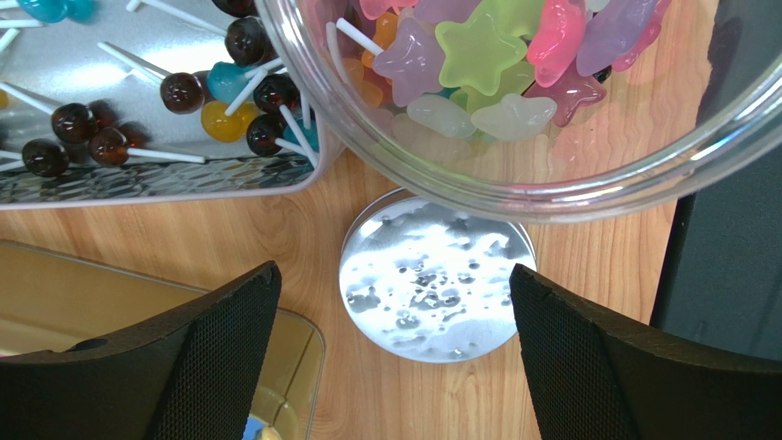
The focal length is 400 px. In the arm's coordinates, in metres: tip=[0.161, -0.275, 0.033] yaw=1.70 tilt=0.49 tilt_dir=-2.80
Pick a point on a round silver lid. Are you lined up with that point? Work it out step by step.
Round silver lid: pixel (430, 255)
Spot straight below the gripper: (399, 253)
Offset right in the picture ≈ 0.012 m
Offset up in the picture ≈ -0.001 m
Picture right, in the arm's axes = (cos(yaw), sin(yaw)) = (cos(1.70), sin(1.70)) = (-0.129, 0.992)
Picture up, in the arm's axes = (-sin(yaw), cos(yaw)) = (-0.992, -0.129)
Move = offset right × picture right + offset up × picture up = 0.012 × (-0.129, 0.992) + (-0.001) × (-0.992, -0.129) = (-0.001, 0.012) m
New position = tip + move = (0.161, -0.275) + (-0.001, 0.012) = (0.160, -0.263) m
Distance to move = √((-0.001)² + 0.012²) = 0.012 m
Lined up (within 0.02 m)? 0.012 < 0.02, so yes
